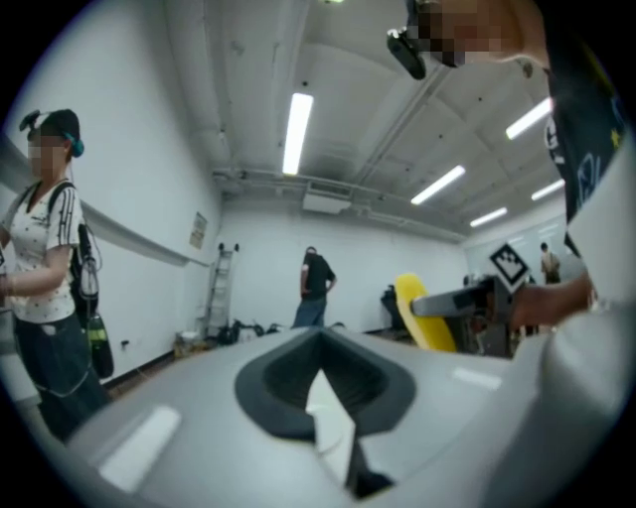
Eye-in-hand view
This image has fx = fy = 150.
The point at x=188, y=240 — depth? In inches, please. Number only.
71.9

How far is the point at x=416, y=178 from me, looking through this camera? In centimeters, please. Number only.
303.6

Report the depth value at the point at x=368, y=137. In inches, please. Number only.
81.8

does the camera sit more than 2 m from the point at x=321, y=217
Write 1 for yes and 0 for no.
1

